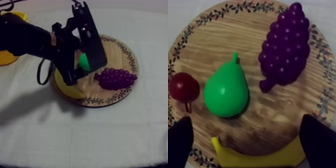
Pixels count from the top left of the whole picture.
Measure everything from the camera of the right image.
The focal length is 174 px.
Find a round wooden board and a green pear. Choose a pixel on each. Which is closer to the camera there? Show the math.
Round wooden board: at (207, 40), depth ≈ 32.7 cm
Green pear: at (226, 89), depth ≈ 23.5 cm
Depths: 23.5 < 32.7
Closer: green pear
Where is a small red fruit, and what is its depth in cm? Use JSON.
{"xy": [183, 87], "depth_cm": 27.5}
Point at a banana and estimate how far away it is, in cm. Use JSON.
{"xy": [260, 158], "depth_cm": 22.4}
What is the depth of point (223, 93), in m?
0.234
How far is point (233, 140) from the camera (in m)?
0.278
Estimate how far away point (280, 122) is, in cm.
26.2
